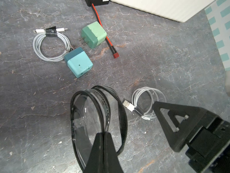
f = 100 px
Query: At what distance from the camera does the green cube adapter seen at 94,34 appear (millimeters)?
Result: 214
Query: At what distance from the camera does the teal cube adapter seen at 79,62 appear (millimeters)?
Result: 190
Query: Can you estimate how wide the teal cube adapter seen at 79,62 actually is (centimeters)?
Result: 4.4
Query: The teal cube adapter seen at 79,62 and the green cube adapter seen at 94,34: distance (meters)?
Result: 0.073
